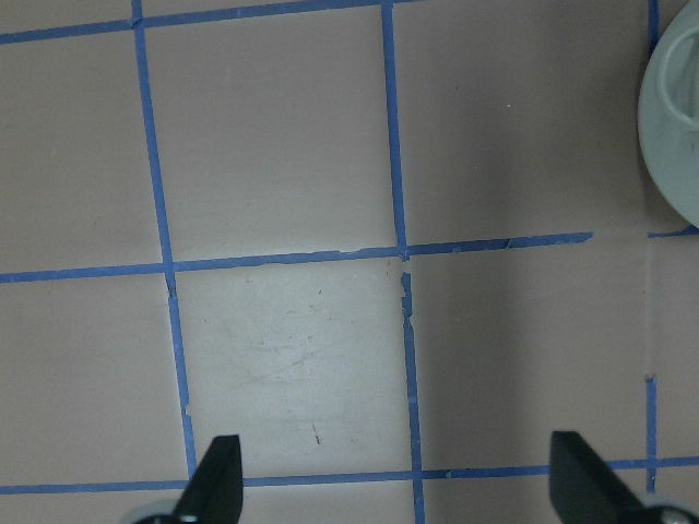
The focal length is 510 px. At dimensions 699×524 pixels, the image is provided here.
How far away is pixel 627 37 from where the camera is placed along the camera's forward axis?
468mm

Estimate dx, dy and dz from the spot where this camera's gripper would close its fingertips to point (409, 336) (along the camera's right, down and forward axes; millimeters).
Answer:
(46, 17, 358)

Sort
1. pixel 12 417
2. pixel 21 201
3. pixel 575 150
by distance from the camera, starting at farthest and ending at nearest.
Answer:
pixel 12 417, pixel 21 201, pixel 575 150

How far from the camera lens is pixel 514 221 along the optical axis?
0.497 metres

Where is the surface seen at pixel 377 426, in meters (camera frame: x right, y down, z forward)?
(0.026, 0.171, 0.533)

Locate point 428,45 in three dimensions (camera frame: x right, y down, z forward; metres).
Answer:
(0.072, -0.207, 0.479)

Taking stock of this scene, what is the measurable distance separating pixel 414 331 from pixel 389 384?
0.063m

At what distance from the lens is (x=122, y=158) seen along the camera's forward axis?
1.670 feet

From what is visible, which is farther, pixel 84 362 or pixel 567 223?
pixel 84 362

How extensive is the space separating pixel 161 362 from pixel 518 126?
435 millimetres

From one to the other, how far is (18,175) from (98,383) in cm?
23.2

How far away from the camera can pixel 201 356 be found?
533 millimetres

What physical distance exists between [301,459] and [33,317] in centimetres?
32.3

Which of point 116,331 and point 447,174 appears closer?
point 447,174

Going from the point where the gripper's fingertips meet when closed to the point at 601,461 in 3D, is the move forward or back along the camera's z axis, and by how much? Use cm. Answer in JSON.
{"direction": "back", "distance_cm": 3.5}

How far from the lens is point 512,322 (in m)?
0.511

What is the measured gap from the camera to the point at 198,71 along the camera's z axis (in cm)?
49.3

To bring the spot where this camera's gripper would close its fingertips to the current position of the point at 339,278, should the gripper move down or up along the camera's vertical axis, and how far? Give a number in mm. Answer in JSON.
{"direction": "up", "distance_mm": 42}

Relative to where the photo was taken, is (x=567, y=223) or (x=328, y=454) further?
(x=328, y=454)

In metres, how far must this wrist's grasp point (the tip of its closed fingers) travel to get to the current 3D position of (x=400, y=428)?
0.391

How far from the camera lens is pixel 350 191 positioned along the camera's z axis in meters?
0.502

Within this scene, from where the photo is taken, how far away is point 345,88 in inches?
19.23

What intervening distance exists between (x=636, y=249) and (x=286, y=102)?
0.370 metres

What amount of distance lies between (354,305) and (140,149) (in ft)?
0.872

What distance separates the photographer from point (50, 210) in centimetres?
52.0

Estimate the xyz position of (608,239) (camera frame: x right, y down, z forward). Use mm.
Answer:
(250, -24, 495)

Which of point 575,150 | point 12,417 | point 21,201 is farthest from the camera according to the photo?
point 12,417
